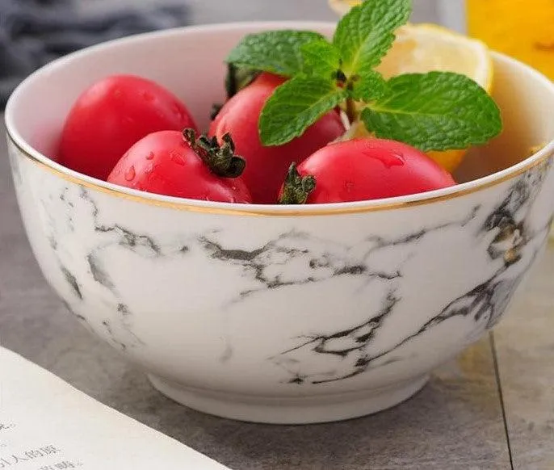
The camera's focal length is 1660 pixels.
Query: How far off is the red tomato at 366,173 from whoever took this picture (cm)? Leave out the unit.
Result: 38.1
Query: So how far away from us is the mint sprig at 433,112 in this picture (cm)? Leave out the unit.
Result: 42.3
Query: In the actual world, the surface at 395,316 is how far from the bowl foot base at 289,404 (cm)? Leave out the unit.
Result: 4.2
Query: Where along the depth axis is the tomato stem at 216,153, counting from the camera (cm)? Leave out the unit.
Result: 38.5
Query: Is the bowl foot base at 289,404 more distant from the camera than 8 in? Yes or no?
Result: yes
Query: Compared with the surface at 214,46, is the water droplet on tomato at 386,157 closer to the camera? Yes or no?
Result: yes
